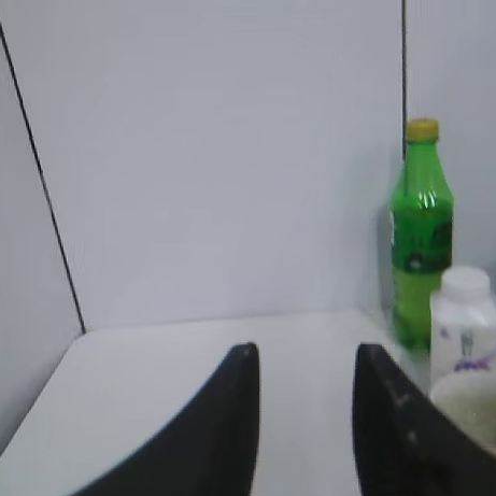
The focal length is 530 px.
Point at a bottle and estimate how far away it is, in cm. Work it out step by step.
Location: (422, 207)
Opposite edges: (422, 118), (422, 351)
Span in pixels = 351 − 118 = 233 px
True span ≈ 24.0 cm
Depth = focal length × true span ÷ span in pixels = 530 × 24.0 ÷ 233 = 54.6 cm
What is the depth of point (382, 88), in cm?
55.9
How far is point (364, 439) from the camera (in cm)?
10.3
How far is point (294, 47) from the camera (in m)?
0.55
